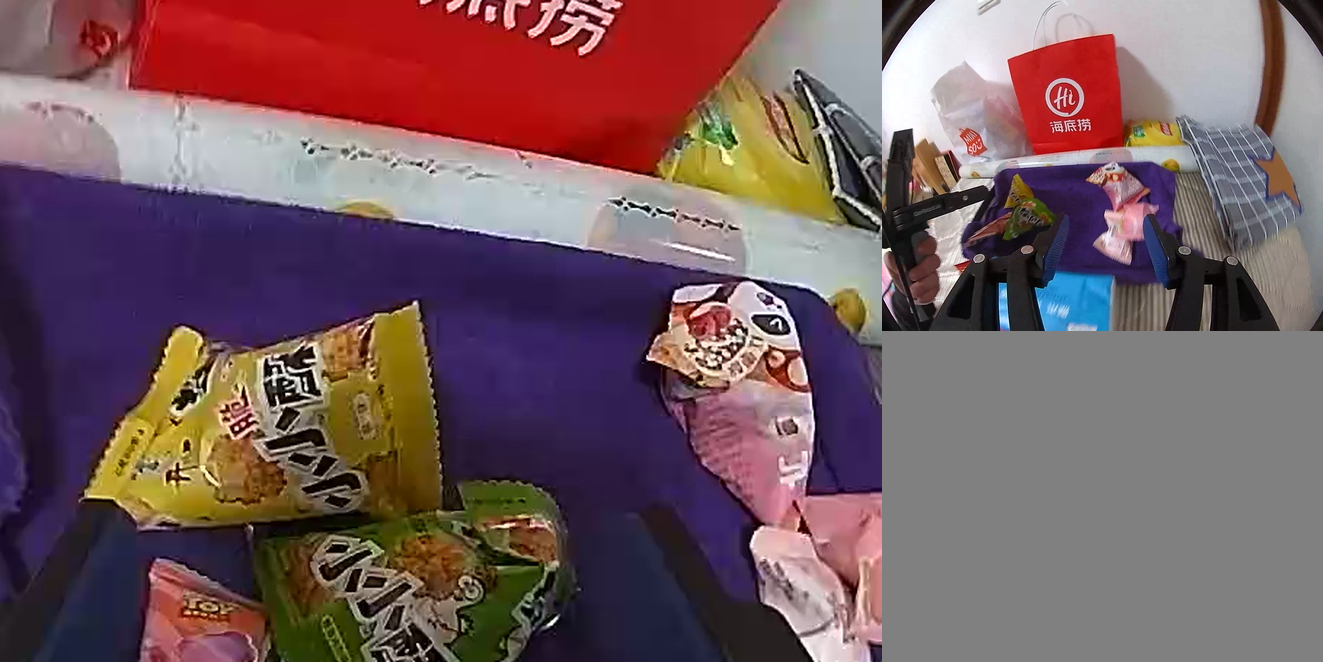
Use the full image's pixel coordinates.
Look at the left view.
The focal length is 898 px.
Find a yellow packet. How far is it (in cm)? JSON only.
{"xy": [278, 427], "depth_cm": 19.2}
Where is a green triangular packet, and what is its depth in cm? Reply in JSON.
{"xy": [417, 630], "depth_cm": 17.6}
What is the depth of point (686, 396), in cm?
29.6
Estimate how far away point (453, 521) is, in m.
0.192
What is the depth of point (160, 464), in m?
0.201
